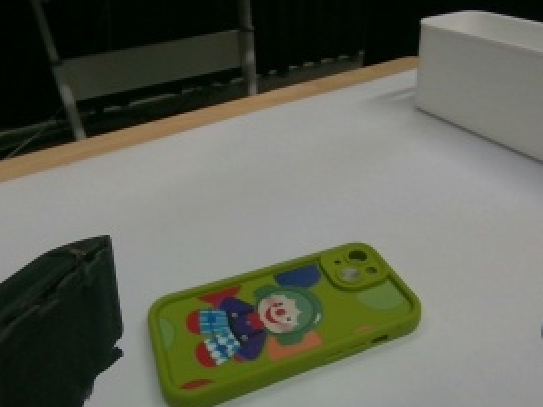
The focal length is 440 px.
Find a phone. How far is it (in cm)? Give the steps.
Position in the image: (264, 324)
Edges: (156, 361), (402, 279)
Span in the image = √((402 - 156)² + (361 - 279)²) = 259 px
Physical span ≈ 14.9 cm
Depth = focal length × physical span / span in the image = 440 × 14.9 / 259 = 25.3 cm
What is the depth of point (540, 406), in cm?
21.4
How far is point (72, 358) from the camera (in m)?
0.074
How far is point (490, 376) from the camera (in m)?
0.229
